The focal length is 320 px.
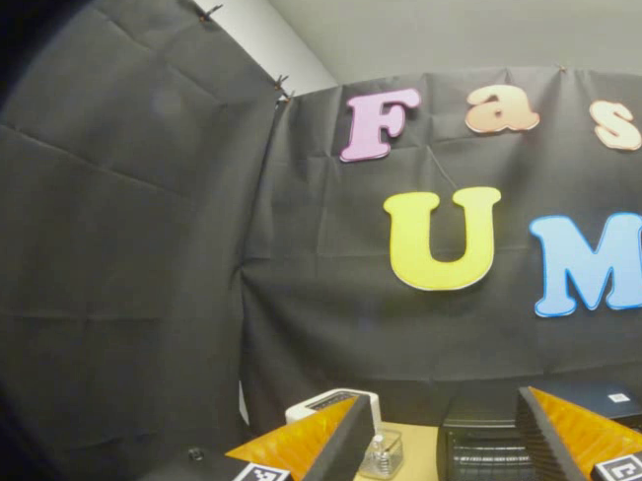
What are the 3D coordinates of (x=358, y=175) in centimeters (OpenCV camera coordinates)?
(12.6, -26.2, 111.0)

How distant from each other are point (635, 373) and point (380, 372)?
0.759 metres

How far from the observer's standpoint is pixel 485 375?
2.284 ft

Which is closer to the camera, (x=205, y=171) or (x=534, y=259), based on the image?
(x=534, y=259)

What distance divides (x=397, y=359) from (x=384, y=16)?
113.29 inches

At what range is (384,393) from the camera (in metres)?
0.819

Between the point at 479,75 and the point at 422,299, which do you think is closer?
the point at 422,299

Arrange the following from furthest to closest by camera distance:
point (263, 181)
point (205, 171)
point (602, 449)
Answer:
point (263, 181)
point (205, 171)
point (602, 449)

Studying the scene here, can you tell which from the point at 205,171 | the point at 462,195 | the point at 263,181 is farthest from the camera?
the point at 263,181

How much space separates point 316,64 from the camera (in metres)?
2.693

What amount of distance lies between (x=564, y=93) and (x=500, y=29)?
1632mm

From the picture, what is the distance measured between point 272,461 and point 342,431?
1.47 inches

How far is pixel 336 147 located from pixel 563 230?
90.1cm

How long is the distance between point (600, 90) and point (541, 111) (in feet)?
1.161

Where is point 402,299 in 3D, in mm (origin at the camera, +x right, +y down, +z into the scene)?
(230, 192, 868)

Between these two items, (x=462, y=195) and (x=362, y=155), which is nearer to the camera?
(x=462, y=195)

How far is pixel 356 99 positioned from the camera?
4.280 ft

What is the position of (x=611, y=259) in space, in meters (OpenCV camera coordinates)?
(0.794, 0.056, 0.599)

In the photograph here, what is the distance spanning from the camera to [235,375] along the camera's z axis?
948mm

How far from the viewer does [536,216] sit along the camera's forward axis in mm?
756

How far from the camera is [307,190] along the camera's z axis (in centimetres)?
118.1

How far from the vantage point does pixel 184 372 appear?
0.814 meters

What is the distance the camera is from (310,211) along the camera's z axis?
1.132 metres
